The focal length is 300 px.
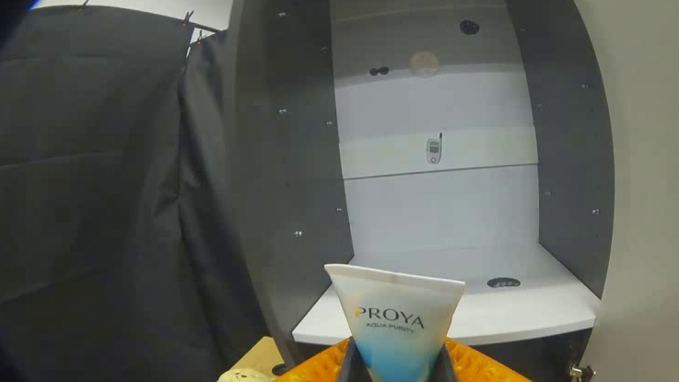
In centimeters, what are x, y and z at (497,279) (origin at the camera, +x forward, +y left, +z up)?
(14.1, -8.4, -5.5)

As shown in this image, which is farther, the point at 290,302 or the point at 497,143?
the point at 497,143

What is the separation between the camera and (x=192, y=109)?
1.348 feet

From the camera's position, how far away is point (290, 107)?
15.0 centimetres

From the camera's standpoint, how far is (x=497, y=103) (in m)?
0.178

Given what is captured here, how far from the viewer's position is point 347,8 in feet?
0.679

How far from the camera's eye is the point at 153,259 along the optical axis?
33.9cm

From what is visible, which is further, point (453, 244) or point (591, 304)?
point (453, 244)

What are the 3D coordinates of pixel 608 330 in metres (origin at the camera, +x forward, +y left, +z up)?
(0.068, -0.100, -0.062)

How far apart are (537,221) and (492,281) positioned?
0.074 m

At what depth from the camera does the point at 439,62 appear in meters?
0.190

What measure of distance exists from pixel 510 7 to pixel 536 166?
5.73 inches

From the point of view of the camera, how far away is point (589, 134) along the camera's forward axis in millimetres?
97

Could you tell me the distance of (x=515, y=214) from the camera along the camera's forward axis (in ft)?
0.594

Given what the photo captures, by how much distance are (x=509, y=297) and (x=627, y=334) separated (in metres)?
0.065

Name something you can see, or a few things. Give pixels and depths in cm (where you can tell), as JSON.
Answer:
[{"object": "white-and-blue plastic squeeze tube", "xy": [396, 330]}, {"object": "tall dark grey cabinet", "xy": [284, 145], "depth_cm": 14.2}, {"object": "white bottom shelf", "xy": [524, 310], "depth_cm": 10.3}]

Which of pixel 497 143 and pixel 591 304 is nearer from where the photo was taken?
pixel 591 304

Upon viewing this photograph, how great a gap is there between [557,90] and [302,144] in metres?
0.143
